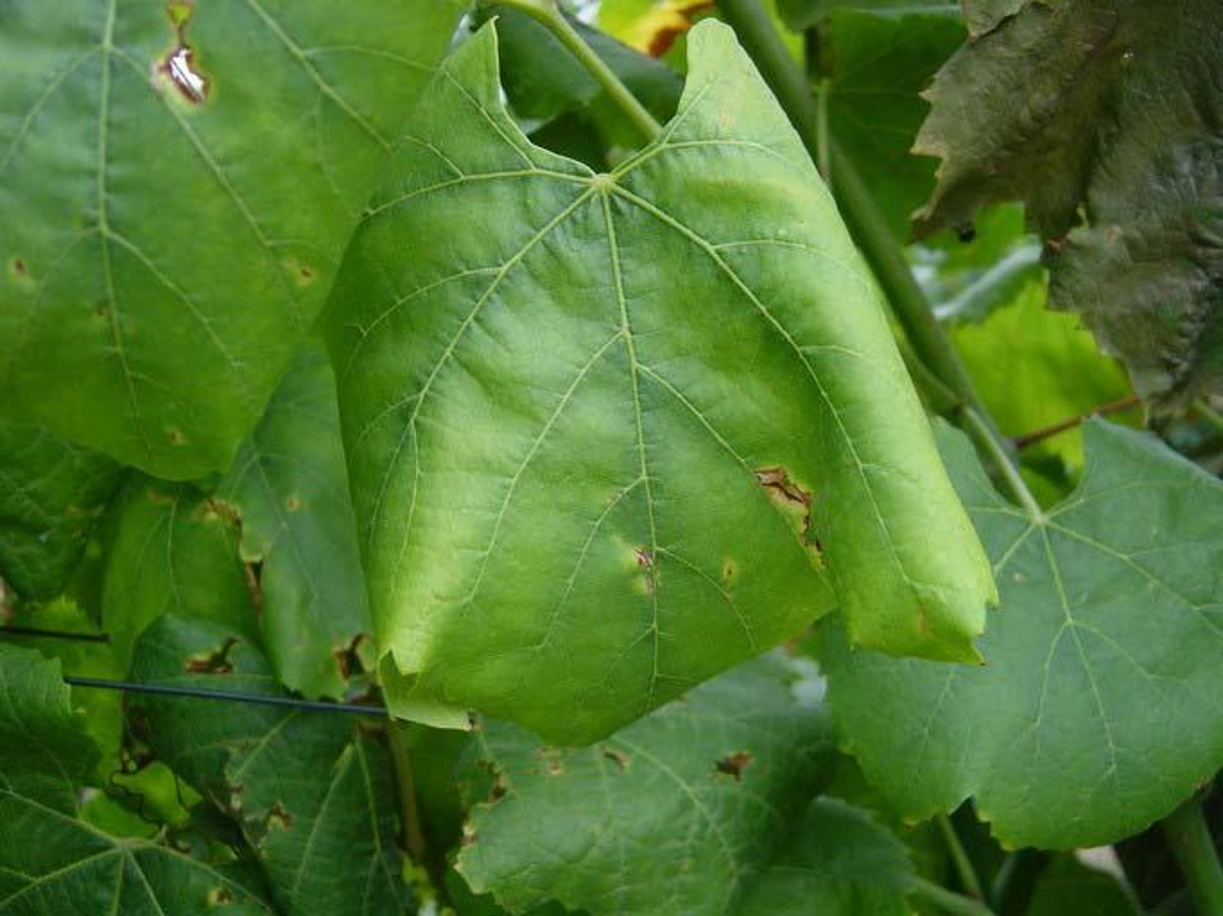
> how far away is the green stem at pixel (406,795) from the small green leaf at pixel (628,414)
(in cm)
15.5 centimeters
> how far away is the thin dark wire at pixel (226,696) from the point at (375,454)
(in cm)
10.6 centimeters
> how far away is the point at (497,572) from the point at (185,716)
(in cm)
12.7 centimeters
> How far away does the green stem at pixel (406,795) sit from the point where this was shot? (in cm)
52.4 centimeters
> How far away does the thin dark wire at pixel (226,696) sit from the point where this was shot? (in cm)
49.5 centimeters
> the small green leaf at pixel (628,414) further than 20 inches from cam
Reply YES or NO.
NO
